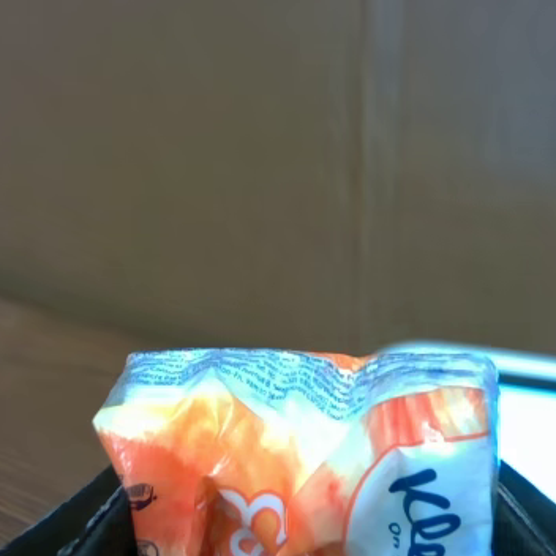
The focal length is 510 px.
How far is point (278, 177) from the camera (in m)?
0.242
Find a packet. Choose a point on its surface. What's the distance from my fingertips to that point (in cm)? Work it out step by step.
Where the fingertips would meet: at (308, 464), depth ≈ 9.5 cm
Packet: at (299, 457), depth ≈ 6.8 cm
Forward = object depth - fingertip depth = 6.8 - 9.5 = -2.7 cm
Right of the fingertips ≈ -0.1 cm
Down from the fingertips ≈ -1.1 cm
Total distance = √(forward² + right² + down²) = √((-2.7)² + (-0.1)² + (-1.1)²) = 2.9 cm
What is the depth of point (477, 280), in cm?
22.5
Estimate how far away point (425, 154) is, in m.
0.208
